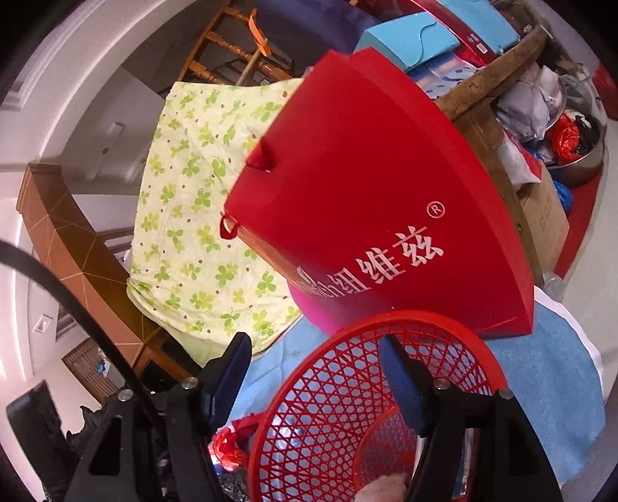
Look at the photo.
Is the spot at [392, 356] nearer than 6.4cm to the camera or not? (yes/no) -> no
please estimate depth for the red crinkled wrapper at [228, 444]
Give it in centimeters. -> approximately 39cm
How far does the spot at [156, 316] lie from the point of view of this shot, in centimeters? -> approximately 106cm
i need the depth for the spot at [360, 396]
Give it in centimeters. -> approximately 26cm
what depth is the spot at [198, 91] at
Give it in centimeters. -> approximately 82cm
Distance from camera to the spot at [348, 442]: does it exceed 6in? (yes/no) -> yes
